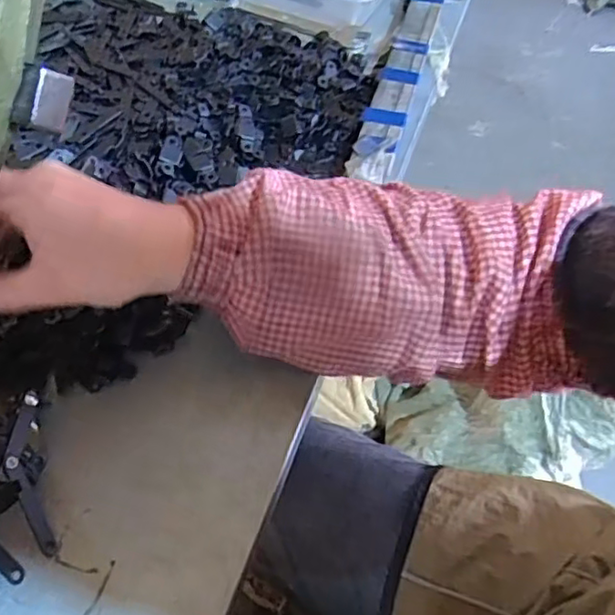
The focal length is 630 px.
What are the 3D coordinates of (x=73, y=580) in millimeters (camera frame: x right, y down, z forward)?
(-113, 131, 294)

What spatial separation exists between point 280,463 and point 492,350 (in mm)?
132

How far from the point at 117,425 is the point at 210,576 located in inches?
3.78

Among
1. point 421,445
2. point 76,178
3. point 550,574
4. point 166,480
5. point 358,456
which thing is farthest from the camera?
point 421,445

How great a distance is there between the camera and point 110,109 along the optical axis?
0.462m

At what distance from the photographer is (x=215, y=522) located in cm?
31.6

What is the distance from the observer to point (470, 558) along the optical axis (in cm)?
50.0

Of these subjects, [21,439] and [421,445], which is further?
[421,445]

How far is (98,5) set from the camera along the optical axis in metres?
0.574

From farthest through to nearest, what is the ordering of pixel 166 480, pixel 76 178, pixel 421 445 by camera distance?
pixel 421 445
pixel 166 480
pixel 76 178

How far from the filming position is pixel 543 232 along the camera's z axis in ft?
1.182

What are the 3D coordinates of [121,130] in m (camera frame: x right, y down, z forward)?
(-0.139, -0.132, 0.447)

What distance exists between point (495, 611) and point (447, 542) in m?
0.053

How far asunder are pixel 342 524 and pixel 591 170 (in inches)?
63.95

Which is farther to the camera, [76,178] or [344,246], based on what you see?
[344,246]

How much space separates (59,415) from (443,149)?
1.556 metres

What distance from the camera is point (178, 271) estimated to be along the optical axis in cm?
31.7

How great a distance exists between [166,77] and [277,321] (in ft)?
0.903

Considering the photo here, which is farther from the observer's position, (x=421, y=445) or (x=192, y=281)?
(x=421, y=445)

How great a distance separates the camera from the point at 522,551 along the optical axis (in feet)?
1.638

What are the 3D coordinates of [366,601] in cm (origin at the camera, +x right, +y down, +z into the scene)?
(4.3, 22.6, 50.4)

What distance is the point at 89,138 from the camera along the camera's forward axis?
0.440 metres

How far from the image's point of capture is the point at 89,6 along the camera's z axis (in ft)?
1.873
